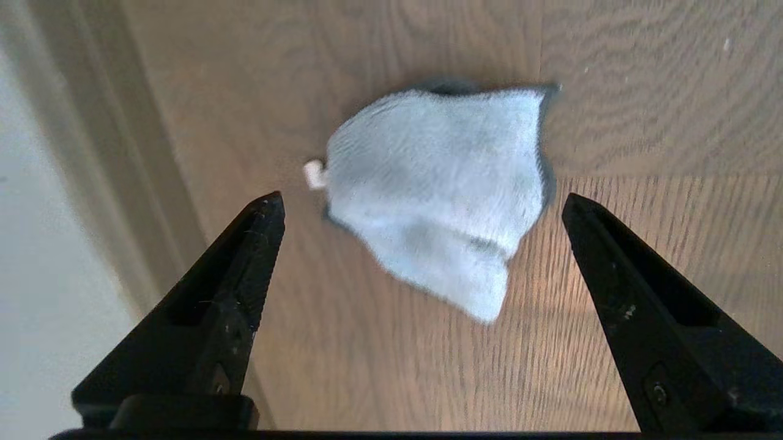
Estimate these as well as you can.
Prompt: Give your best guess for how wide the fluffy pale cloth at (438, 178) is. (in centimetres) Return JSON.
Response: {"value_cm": 11.5}

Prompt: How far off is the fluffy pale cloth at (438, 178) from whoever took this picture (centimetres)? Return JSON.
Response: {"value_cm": 17.7}

